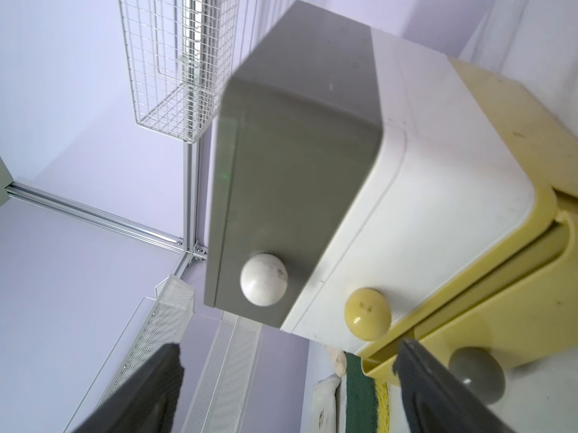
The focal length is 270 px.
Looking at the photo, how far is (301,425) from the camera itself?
0.600 m

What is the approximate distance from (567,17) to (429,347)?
0.880ft

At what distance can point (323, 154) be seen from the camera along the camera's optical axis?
115mm

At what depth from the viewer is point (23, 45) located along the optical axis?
0.520 metres

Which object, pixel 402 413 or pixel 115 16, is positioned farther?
pixel 115 16

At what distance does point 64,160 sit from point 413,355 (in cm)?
90.7

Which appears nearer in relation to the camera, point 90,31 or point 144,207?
point 90,31

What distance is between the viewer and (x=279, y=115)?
0.108 m

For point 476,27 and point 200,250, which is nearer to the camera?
point 476,27

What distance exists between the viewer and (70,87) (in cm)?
56.2

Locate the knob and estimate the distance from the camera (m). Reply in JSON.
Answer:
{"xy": [482, 373], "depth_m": 0.162}

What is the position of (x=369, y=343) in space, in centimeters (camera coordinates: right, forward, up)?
(5.8, 20.4, -8.5)

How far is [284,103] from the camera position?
0.106m

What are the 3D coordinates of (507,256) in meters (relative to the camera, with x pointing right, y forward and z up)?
(0.104, 0.132, -0.017)

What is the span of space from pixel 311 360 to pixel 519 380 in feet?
1.718

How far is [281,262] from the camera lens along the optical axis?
0.525 feet

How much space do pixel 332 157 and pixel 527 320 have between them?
13.2 centimetres

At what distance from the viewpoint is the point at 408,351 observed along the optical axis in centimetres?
9.1
